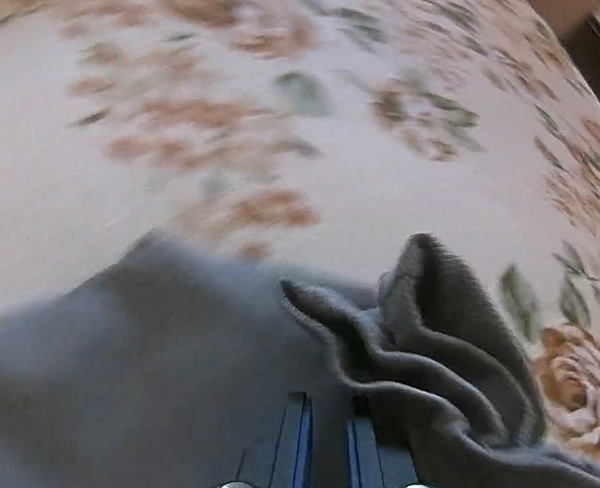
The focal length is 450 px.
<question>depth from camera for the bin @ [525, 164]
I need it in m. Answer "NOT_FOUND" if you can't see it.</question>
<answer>NOT_FOUND</answer>
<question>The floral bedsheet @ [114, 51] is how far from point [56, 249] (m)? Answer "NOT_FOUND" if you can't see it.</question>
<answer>around 0.139 m</answer>
